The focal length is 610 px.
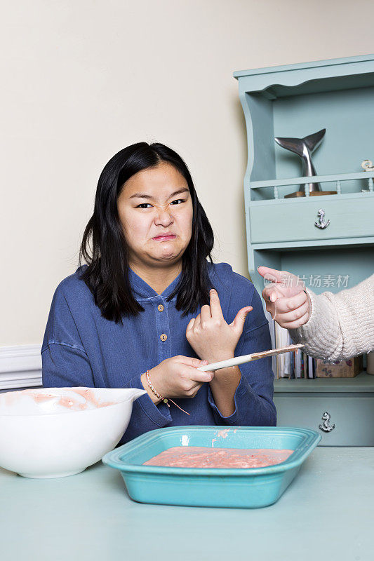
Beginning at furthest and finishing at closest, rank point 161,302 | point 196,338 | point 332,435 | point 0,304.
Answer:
point 332,435, point 0,304, point 161,302, point 196,338

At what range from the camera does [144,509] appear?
2.65 ft

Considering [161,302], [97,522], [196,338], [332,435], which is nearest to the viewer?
[97,522]

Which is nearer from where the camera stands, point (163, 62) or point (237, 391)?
point (237, 391)

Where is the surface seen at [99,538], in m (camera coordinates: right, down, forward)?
(-0.10, 0.31, 0.72)

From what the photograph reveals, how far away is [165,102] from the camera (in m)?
2.32

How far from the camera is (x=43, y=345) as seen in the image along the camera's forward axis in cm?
142

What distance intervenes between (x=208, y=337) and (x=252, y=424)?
0.24 m

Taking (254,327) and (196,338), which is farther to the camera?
(254,327)

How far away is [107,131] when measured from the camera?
2.16 metres

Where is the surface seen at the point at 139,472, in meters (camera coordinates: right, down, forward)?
(-0.06, 0.25, 0.81)

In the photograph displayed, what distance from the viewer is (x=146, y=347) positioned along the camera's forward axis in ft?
4.63

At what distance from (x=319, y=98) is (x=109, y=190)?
53.2 inches

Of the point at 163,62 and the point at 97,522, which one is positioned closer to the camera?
the point at 97,522

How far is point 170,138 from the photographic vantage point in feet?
7.63

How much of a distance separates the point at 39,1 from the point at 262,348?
134cm

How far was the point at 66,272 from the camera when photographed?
2.04 metres

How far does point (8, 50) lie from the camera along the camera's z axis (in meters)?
1.89

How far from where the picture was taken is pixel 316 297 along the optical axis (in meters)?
1.23

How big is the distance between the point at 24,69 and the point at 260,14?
3.49 feet

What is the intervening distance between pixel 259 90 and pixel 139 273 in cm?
108

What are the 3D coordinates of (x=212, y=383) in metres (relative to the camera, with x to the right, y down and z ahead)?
(0.05, 0.22, 1.28)

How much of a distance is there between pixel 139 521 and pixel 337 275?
6.25 ft
